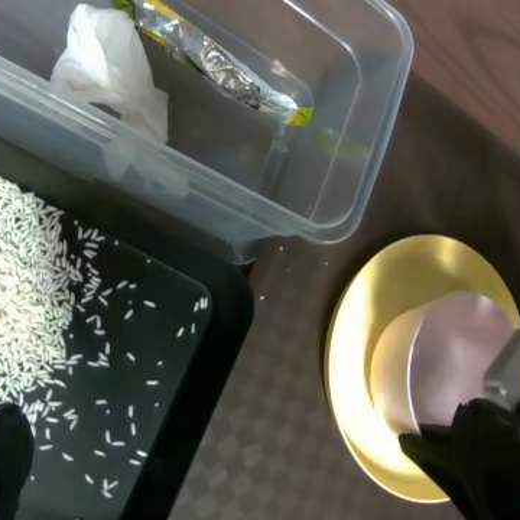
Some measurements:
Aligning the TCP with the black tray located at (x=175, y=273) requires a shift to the left.
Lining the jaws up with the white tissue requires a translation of 7 cm to the left and 5 cm up.
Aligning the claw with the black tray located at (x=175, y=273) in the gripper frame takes 4 cm to the left and 6 cm down.
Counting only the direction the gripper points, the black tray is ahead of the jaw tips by 18 cm.
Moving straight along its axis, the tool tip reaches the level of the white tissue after 20 cm.
